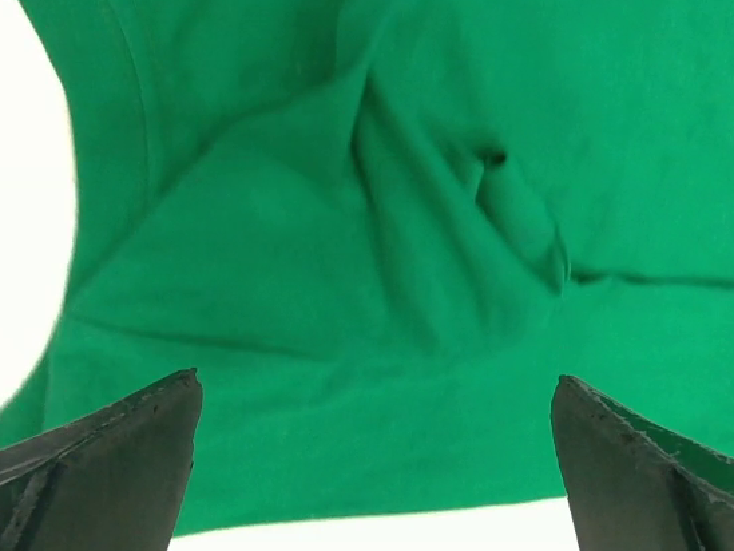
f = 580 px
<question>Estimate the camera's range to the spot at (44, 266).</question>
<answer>0.191 meters</answer>
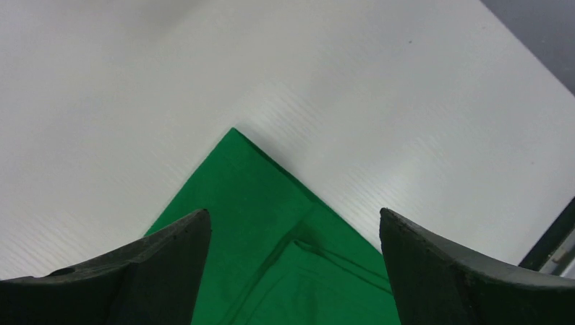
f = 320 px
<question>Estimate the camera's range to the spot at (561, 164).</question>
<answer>0.272 meters</answer>
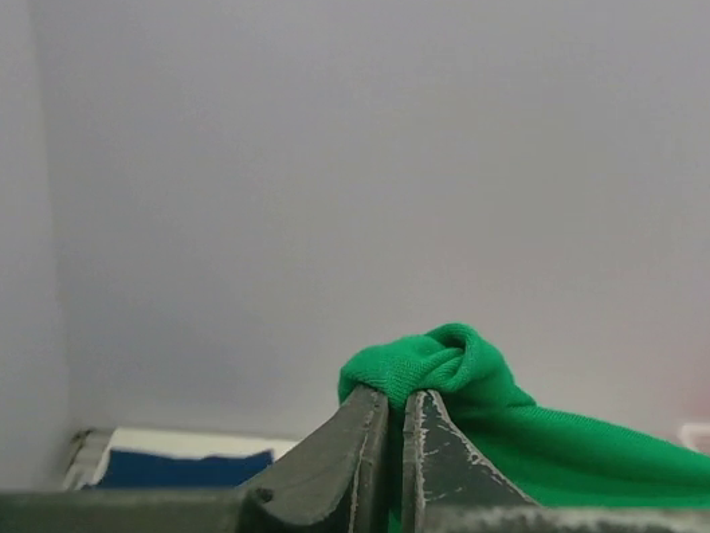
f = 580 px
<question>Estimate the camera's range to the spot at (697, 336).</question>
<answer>0.828 meters</answer>
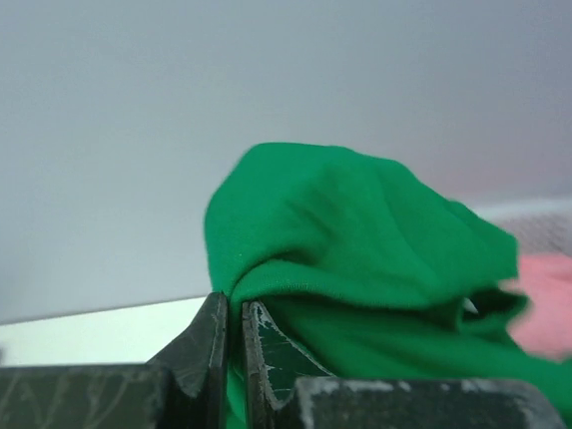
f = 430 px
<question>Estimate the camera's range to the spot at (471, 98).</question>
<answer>0.414 meters</answer>
